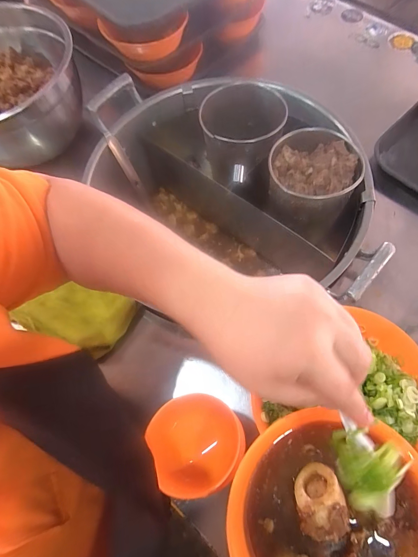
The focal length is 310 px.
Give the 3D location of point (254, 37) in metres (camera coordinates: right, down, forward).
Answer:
(0.107, -0.501, 0.749)

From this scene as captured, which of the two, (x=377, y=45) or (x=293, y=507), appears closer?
(x=293, y=507)

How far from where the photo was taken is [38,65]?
2.348 feet

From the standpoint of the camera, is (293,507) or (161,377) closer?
(293,507)

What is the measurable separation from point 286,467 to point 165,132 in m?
0.66

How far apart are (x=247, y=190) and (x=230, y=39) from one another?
0.38m

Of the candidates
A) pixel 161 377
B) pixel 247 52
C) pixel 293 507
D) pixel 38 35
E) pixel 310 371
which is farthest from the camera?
pixel 247 52

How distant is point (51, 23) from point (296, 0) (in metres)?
0.55

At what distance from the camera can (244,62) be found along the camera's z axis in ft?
2.50

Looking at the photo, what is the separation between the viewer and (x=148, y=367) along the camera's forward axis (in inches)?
18.05

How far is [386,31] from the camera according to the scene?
755mm

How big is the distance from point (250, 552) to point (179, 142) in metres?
0.73

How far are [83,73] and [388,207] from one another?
28.94 inches

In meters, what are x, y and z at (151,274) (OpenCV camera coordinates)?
(-0.040, 0.000, 0.233)

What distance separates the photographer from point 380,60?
740 mm

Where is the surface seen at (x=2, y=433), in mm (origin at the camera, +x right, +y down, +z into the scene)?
(-129, 100, 196)

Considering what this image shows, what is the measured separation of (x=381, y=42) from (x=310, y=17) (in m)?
0.18

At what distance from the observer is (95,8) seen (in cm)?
65.8

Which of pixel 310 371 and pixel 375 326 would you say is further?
pixel 375 326

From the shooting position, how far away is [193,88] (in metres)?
0.66

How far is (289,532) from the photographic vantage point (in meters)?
0.21

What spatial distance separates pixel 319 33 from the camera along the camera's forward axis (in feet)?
2.59

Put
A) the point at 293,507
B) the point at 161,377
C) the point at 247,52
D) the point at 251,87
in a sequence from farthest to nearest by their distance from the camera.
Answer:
the point at 247,52 > the point at 251,87 > the point at 161,377 > the point at 293,507
